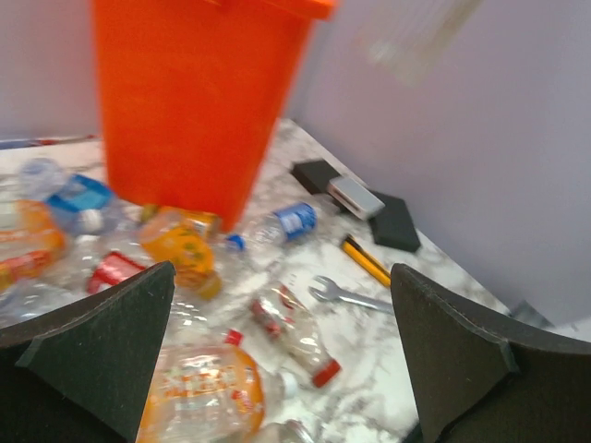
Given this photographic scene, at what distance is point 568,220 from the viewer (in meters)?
0.647

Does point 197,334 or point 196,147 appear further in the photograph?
point 196,147

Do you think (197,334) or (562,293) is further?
(562,293)

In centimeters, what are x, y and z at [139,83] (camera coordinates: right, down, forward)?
(-20.3, -18.2, 45.9)

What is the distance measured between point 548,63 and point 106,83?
27.45 inches

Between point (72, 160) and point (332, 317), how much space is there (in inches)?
20.51

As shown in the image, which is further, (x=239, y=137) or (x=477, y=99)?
(x=477, y=99)

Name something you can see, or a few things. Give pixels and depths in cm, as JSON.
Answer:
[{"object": "red-cap bottle", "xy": [291, 333], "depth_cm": 48.4}, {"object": "orange-label bottle", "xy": [208, 392], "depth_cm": 36.3}]

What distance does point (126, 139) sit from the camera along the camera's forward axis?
52.0 cm

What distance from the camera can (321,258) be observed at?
65.4cm

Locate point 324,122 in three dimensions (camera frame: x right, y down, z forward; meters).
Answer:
(0.072, -0.287, 0.999)

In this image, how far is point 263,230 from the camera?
1.961ft

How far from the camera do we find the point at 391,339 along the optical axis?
57.1 cm

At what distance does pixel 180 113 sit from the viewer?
476 millimetres

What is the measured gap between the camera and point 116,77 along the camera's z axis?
461 mm

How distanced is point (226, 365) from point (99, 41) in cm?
41.3

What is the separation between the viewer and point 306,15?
1.206 ft

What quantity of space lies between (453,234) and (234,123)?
0.568 m
